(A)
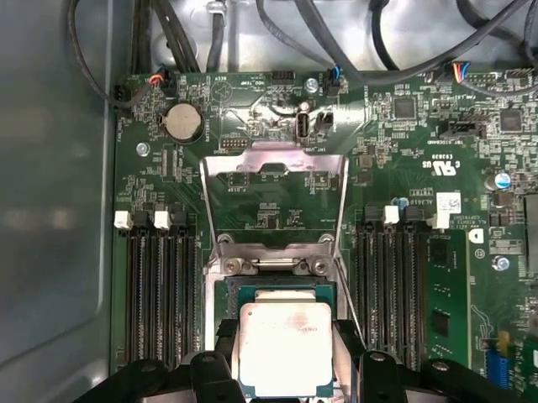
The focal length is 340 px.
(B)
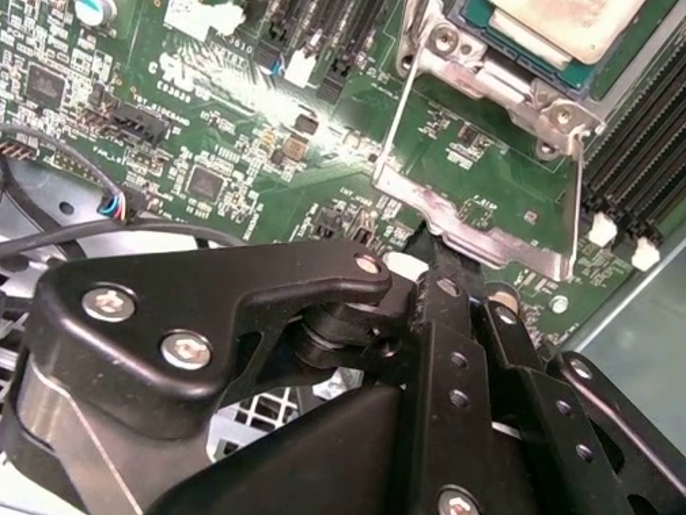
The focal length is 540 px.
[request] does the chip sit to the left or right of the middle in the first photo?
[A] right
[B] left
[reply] A
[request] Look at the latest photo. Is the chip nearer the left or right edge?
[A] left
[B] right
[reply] A
